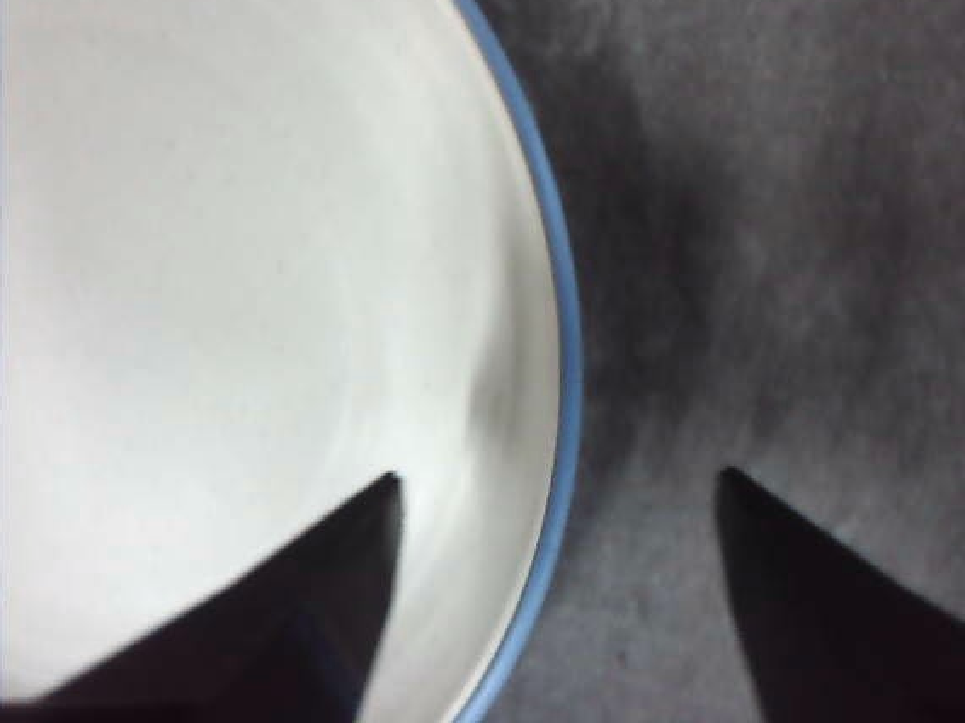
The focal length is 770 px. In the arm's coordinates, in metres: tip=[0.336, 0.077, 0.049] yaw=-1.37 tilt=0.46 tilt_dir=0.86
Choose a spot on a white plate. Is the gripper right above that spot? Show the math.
White plate: pixel (283, 259)
Where the gripper would land: (566, 493)
Error right in the picture ≈ -0.060 m
Error up in the picture ≈ 0.039 m
Picture right, in the arm's axes = (cos(yaw), sin(yaw)) = (cos(-1.37), sin(-1.37)) = (0.199, -0.980)
Picture up, in the arm's axes = (-sin(yaw), cos(yaw)) = (0.980, 0.199)
Move = error right × picture right + error up × picture up = -0.060 × (0.199, -0.980) + 0.039 × (0.980, 0.199) = (0.026, 0.067) m
Goal = tip + move = (0.336, 0.077) + (0.026, 0.067) = (0.362, 0.144) m
Distance to move = √(0.026² + 0.067²) = 0.072 m
Lined up (within 0.02 m)? 0.072 ≥ 0.02, so no
